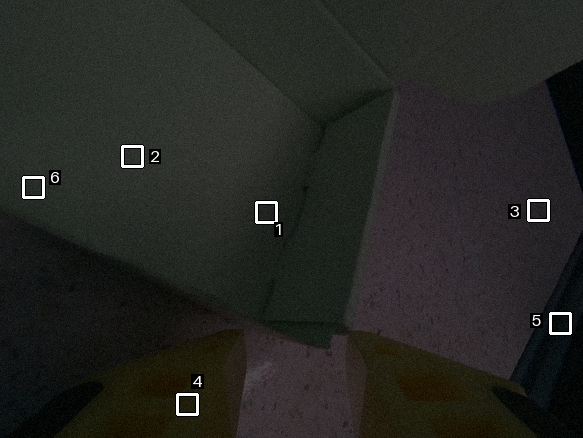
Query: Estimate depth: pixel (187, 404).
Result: 0.058 m
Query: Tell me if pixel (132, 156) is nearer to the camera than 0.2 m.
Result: Yes
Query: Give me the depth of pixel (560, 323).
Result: 0.325 m
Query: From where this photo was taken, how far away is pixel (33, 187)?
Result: 0.096 m
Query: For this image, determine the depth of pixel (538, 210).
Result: 0.354 m
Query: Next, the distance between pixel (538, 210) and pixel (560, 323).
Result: 0.108 m
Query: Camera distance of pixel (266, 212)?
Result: 0.144 m
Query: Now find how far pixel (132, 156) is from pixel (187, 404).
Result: 0.083 m
